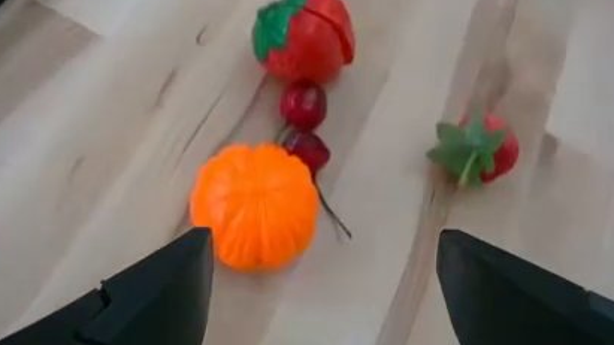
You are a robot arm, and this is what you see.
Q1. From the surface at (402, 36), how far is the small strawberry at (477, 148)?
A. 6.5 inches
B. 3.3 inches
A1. B

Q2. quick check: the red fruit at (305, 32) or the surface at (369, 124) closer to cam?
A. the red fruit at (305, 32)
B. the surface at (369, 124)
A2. A

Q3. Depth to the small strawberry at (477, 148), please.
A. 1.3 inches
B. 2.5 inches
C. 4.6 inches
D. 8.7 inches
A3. D

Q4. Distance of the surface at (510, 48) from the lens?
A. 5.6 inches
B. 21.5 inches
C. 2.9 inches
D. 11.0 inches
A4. D

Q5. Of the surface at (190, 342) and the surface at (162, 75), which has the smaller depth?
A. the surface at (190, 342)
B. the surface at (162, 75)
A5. A

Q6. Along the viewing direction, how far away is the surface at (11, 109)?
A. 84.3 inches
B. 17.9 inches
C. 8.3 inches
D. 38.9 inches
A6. C

